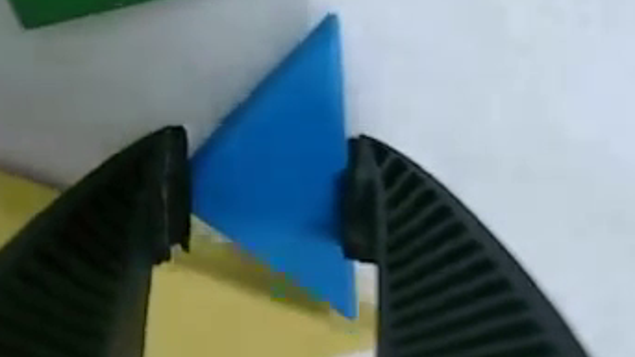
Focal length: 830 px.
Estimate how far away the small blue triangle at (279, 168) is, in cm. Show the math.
Physical span ≈ 2.2 cm
Edges: (191, 173), (344, 165)
Apparent span = √((344 − 191)² + (173 − 165)²) = 153 px
Depth = focal length × physical span ÷ apparent span = 830 × 2.2 ÷ 153 = 11.9 cm
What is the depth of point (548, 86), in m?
0.12
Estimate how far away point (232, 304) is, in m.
0.13
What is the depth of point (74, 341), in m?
0.09
